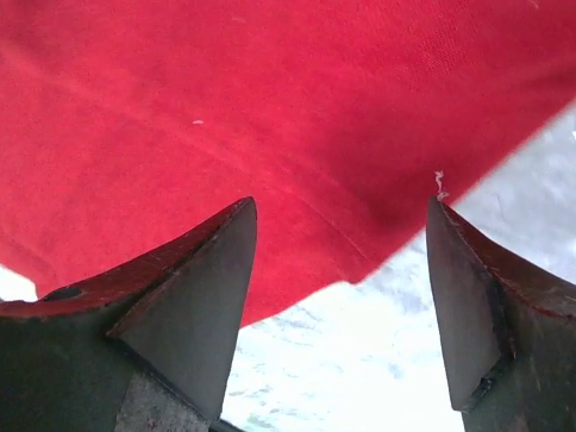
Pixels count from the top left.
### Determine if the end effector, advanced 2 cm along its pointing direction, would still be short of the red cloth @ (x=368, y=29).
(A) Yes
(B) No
A

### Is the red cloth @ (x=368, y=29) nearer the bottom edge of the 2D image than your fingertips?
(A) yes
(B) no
B

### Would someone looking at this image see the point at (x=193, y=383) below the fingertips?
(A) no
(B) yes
B

